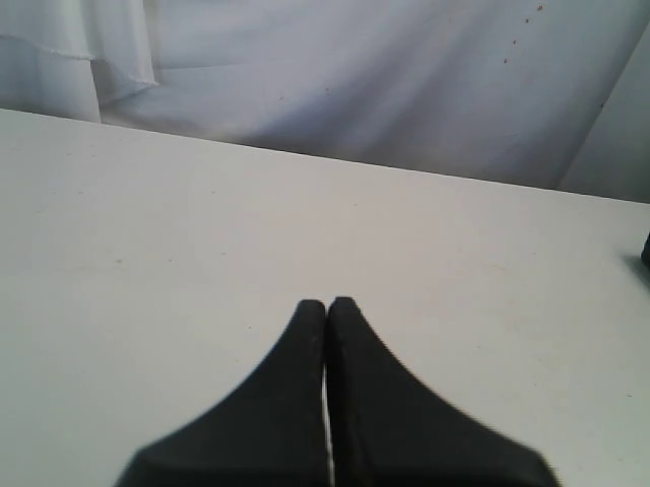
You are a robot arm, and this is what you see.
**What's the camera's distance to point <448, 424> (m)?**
0.065 m.

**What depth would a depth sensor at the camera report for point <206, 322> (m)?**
0.390 m.

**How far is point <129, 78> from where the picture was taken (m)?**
0.800 m.

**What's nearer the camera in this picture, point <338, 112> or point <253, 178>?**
Point <253, 178>.

